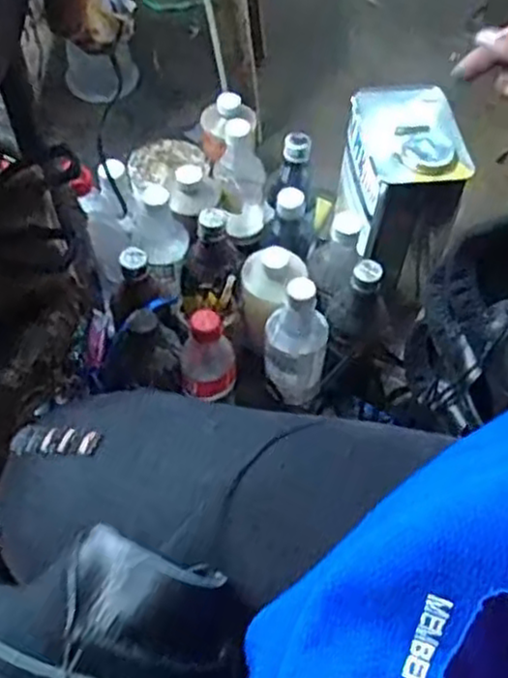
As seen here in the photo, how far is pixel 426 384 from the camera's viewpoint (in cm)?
73.3

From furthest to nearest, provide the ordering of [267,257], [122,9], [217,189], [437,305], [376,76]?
[376,76] → [217,189] → [267,257] → [437,305] → [122,9]

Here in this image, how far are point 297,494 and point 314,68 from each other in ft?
3.30

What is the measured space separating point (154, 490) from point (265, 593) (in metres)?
0.07

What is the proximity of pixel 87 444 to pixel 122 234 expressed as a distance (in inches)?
20.68

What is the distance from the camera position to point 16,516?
0.36 metres

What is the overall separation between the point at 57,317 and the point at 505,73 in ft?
1.25

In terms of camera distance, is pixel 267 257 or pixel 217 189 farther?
pixel 217 189

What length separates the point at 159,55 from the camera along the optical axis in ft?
3.94

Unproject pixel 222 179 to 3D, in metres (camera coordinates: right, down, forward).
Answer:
(-0.040, -0.197, 0.904)

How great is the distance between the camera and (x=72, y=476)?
35.3 centimetres

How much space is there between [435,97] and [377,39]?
20.49 inches

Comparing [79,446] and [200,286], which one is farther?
[200,286]

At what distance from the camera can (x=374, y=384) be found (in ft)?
2.85

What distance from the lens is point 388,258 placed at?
98.5 cm

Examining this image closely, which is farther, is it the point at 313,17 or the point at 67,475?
the point at 313,17

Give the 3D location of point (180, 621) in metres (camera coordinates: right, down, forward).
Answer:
(-0.030, 0.117, 0.295)

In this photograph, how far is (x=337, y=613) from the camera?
0.20 metres

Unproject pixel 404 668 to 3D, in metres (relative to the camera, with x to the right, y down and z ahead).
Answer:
(0.042, 0.092, 0.198)

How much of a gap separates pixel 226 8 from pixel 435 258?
423 mm

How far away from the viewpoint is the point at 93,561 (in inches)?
11.49

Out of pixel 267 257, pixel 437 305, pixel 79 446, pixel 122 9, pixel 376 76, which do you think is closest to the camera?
pixel 79 446

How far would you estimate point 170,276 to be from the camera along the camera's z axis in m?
0.85
